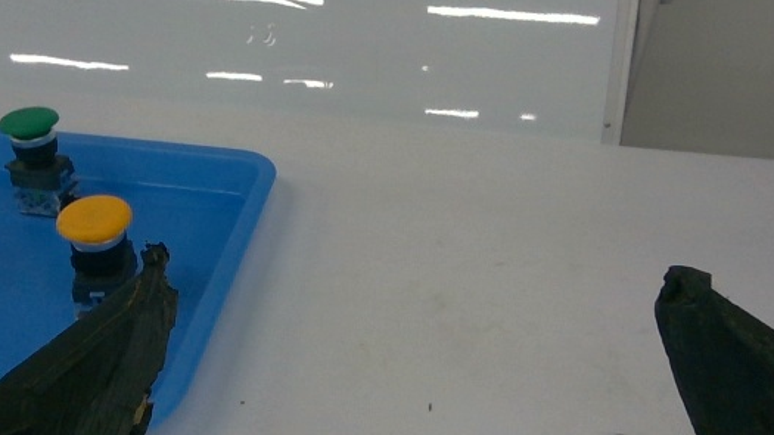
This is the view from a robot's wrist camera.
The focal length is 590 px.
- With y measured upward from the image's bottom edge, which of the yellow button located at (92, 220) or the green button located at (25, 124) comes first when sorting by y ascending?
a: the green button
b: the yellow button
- b
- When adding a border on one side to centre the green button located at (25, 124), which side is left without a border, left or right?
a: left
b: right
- b
